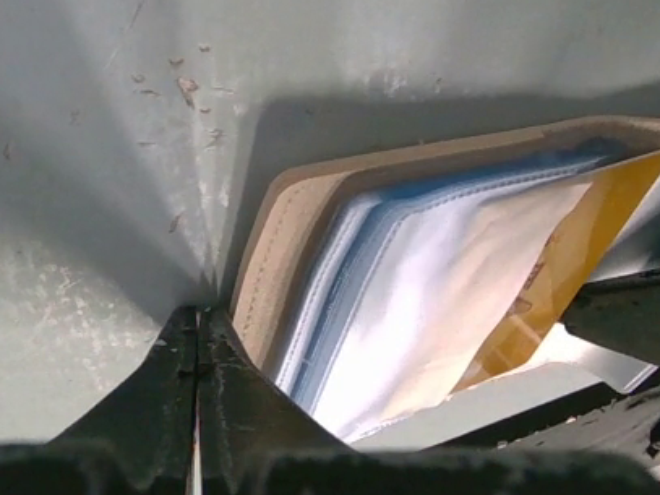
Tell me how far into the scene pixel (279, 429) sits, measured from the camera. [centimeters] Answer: 8.5 centimeters.
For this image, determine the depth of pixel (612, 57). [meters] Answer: 0.146 meters.
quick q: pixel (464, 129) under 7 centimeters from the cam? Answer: No.
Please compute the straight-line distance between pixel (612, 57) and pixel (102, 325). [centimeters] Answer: 11.3 centimeters.
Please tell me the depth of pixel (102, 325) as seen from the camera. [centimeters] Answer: 13.7 centimeters.
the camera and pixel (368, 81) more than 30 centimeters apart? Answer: No.
